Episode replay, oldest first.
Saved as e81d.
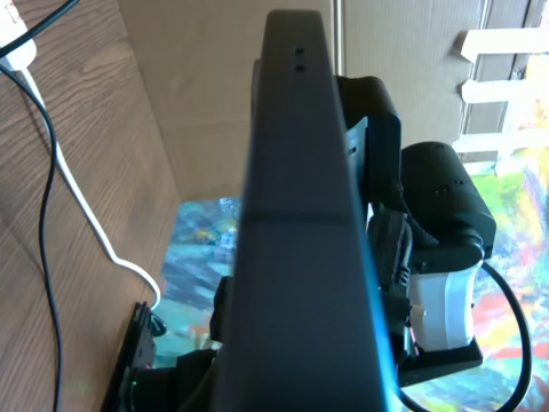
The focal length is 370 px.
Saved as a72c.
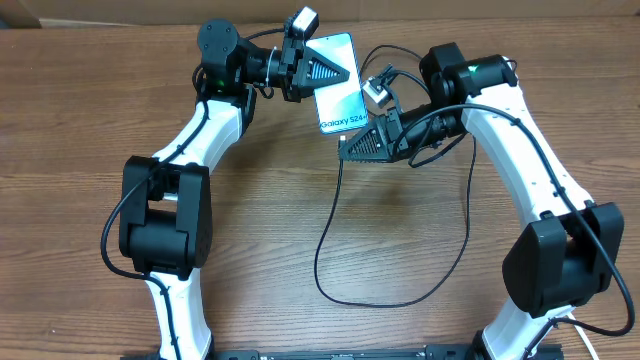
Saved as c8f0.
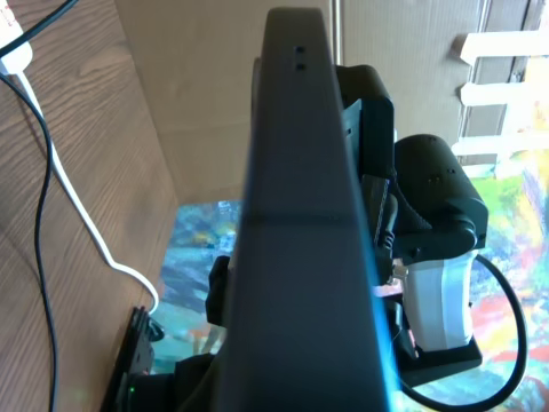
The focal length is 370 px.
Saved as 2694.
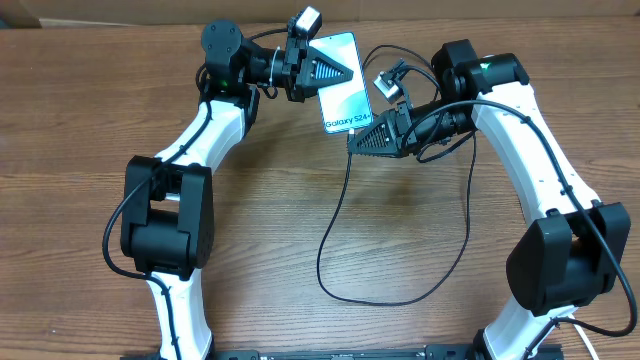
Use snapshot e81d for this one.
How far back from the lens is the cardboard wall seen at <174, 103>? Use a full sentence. Looking through the camera, the cardboard wall seen at <174, 103> is about 85.4cm away.
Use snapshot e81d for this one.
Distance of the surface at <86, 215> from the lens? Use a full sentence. The camera sees the surface at <86, 215> at a depth of 51.5cm.
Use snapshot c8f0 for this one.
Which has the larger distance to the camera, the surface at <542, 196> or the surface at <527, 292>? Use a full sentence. Looking at the surface at <542, 196> and the surface at <527, 292>, the one further back is the surface at <527, 292>.
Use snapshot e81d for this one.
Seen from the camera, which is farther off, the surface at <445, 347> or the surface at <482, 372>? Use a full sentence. In terms of distance to the camera, between the surface at <445, 347> and the surface at <482, 372> the larger belongs to the surface at <482, 372>.
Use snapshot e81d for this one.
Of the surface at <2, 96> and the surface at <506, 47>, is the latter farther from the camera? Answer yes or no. yes
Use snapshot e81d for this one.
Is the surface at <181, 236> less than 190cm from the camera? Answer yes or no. yes
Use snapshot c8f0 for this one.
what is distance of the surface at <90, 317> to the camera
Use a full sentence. The surface at <90, 317> lies at roughly 49.9cm from the camera.
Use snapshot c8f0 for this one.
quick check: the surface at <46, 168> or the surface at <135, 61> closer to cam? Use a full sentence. Between the surface at <135, 61> and the surface at <46, 168>, the nearer to the camera turns out to be the surface at <46, 168>.
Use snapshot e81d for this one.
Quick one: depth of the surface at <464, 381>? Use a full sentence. The z-distance from the camera to the surface at <464, 381> is 168.7cm.
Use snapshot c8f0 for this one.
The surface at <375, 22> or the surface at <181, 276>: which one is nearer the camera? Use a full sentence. The surface at <375, 22> and the surface at <181, 276> differ in depth, and the closer of them is the surface at <375, 22>.
